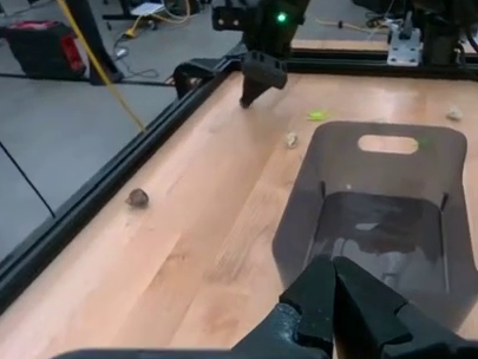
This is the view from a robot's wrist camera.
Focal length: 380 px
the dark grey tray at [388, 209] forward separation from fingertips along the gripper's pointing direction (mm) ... 279
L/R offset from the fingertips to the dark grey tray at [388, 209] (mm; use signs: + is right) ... 90
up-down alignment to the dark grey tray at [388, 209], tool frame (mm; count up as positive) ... -77
